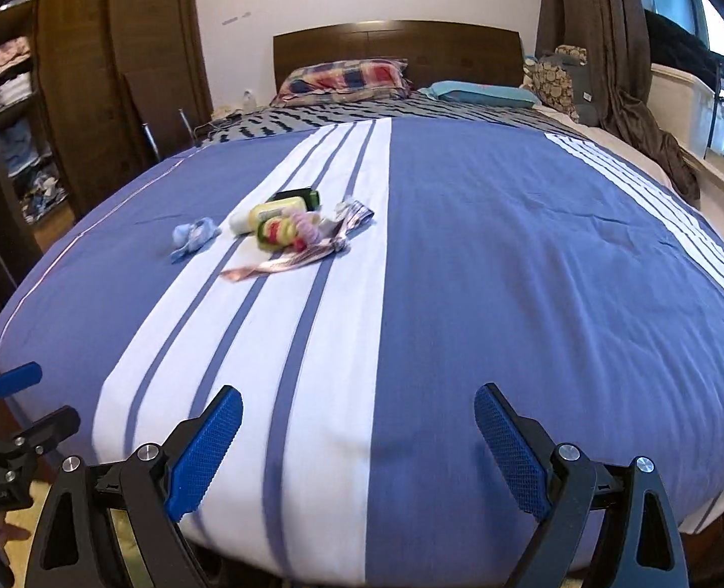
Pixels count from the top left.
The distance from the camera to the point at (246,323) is 7.9in.
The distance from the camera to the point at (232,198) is 16.0in.
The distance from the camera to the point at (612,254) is 9.4in.
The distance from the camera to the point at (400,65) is 53.8in.
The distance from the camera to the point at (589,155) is 22.9in.
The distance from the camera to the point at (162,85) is 47.4in.
